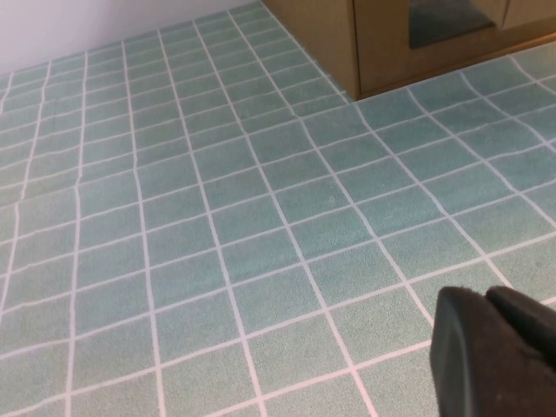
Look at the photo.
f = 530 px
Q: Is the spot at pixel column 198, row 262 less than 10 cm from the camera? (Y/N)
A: N.
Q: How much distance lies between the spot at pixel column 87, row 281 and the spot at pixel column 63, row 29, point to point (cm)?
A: 44.9 cm.
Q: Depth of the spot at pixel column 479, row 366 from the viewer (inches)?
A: 3.3 in.
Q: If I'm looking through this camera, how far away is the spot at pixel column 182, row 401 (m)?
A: 0.261 m.
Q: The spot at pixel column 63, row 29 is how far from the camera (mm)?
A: 665 mm.
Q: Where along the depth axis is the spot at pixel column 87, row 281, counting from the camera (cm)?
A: 34.1 cm.
